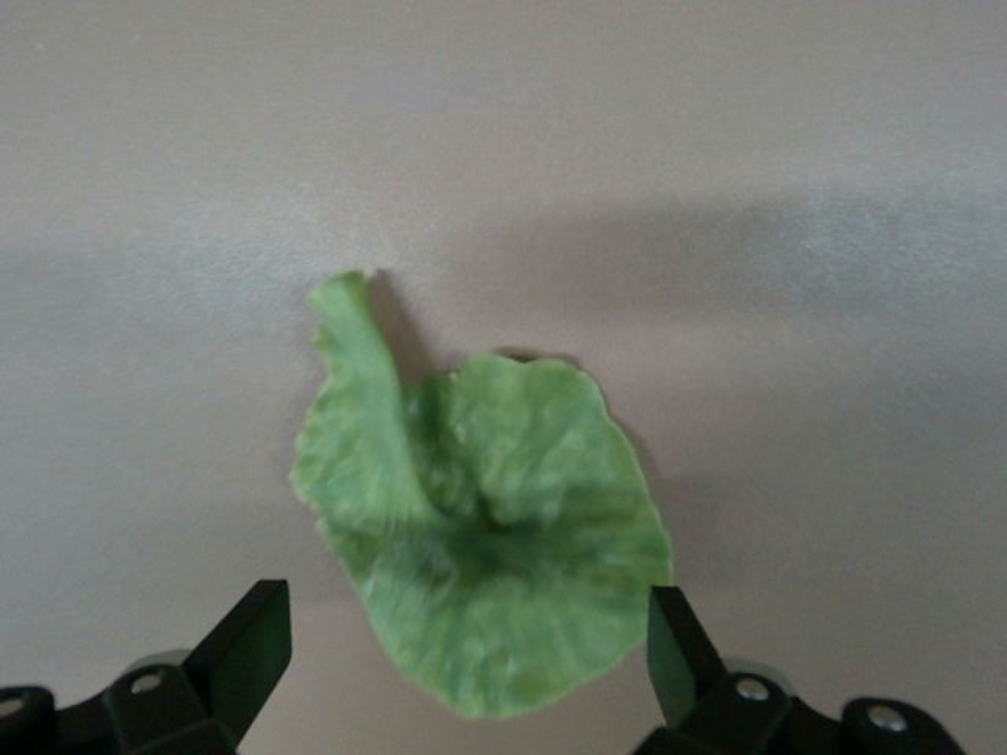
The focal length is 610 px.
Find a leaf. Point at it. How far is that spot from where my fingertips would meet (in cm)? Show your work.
Where the fingertips would meet: pixel (470, 614), depth ≈ 16.4 cm
Leaf: pixel (479, 537), depth ≈ 19.0 cm
Forward = object depth − fingertip depth = 19.0 − 16.4 = 2.6 cm
Right of the fingertips ≈ 0.1 cm
Down from the fingertips ≈ -1.5 cm
Distance = √(forward² + right² + down²) = √(2.6² + 0.1² + (-1.5)²) = 3.0 cm
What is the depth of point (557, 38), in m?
0.166
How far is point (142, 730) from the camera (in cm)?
9.0
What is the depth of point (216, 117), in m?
0.174
